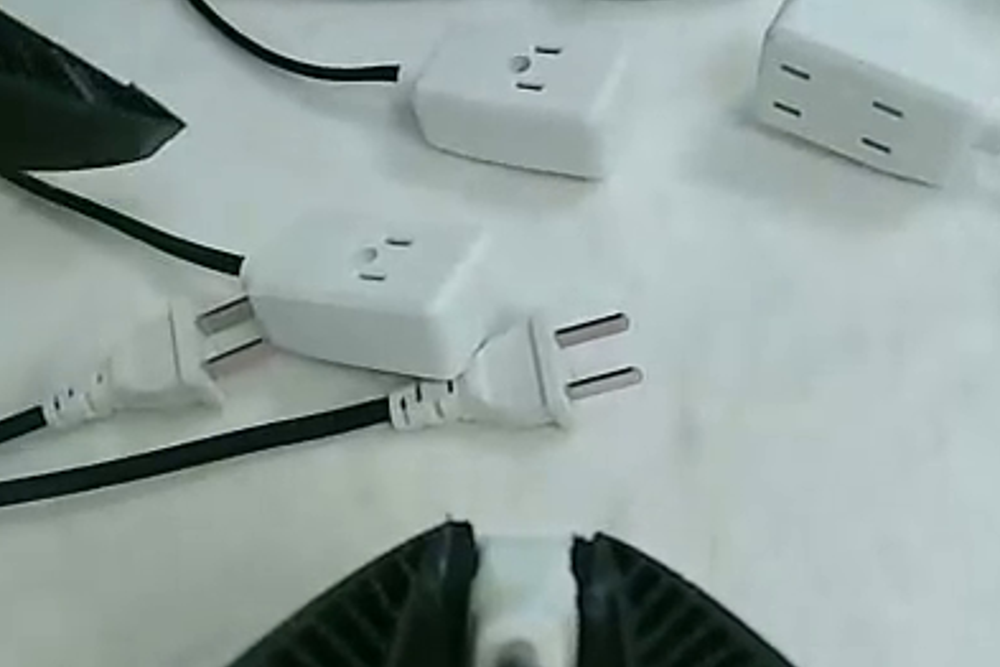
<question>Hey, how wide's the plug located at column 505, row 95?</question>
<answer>3.3 cm</answer>
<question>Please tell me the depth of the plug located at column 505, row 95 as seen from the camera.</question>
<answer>25.7 cm</answer>
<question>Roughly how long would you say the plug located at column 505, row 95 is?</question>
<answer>4.9 cm</answer>
